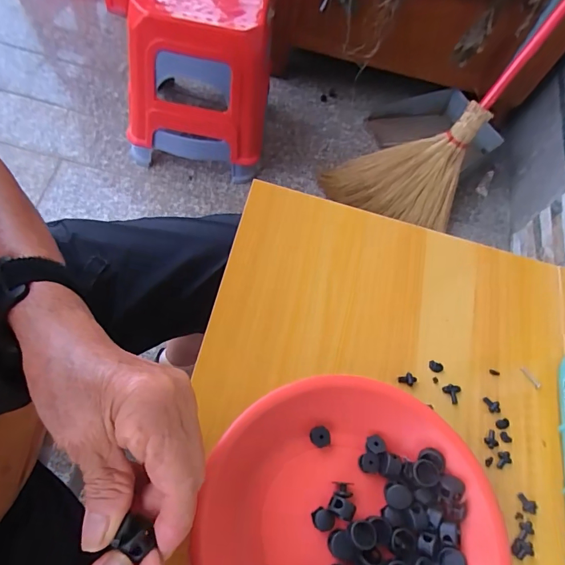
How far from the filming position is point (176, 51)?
0.788 metres

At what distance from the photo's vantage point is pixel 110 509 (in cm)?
16.9

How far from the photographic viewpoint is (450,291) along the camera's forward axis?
0.362 meters

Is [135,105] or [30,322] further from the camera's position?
[135,105]

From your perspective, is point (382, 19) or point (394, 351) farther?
point (382, 19)

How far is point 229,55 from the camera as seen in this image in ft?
2.601

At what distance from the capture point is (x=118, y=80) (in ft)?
3.590

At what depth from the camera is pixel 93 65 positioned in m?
1.123

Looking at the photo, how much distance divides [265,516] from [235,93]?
0.811 meters

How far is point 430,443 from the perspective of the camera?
282 millimetres

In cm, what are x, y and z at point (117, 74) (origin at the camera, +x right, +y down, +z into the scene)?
(-44.3, -53.9, 110.9)

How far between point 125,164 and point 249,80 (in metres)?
0.347

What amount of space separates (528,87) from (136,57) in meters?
1.044

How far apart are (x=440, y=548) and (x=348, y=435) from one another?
0.289ft

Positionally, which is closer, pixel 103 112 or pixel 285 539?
pixel 285 539

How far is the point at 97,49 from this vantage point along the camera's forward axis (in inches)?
44.94

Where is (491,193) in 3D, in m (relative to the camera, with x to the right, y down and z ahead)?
(0.561, -0.229, 1.206)

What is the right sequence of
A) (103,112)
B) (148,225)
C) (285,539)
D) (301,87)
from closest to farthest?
(285,539) < (148,225) < (103,112) < (301,87)

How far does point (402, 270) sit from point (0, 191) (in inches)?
11.97

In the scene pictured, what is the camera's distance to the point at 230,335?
1.018 feet

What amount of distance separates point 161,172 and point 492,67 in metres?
0.913

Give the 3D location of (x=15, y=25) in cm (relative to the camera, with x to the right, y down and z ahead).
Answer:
(-71.9, -67.6, 111.3)

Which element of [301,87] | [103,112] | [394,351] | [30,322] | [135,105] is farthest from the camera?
[301,87]
